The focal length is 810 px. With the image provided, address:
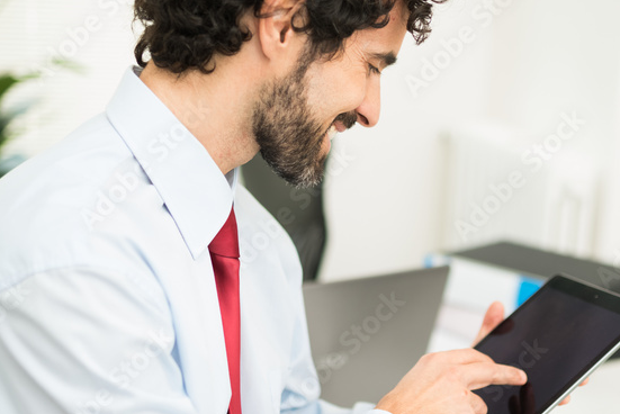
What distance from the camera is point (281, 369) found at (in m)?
1.13

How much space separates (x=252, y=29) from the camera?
977mm

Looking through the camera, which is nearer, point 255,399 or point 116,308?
point 116,308

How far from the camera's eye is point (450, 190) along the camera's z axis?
10.6 ft

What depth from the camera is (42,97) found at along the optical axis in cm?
281

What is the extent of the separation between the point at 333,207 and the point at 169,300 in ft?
8.03

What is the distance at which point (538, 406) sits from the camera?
100 cm

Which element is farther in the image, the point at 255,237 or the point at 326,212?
the point at 326,212

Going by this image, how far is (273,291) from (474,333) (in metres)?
0.67

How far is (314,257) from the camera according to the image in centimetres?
253

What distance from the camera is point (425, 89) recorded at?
3.27m

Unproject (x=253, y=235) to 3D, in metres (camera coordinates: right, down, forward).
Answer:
(-0.08, 0.04, 1.17)

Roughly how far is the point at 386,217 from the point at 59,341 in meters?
2.67

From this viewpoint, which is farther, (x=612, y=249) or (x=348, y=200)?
(x=348, y=200)

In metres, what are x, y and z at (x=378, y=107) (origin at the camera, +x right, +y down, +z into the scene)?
(0.09, -0.13, 1.07)

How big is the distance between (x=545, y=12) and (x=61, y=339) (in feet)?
7.90

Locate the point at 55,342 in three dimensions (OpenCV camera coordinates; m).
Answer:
(-0.23, 0.12, 0.75)

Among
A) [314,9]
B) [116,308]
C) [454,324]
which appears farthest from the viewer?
[454,324]

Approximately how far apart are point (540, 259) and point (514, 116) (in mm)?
1337

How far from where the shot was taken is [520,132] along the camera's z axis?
9.64ft

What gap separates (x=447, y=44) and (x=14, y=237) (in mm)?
2659

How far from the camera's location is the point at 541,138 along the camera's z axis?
2.74 meters

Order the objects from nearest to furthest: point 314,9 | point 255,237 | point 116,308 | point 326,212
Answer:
point 116,308 < point 314,9 < point 255,237 < point 326,212
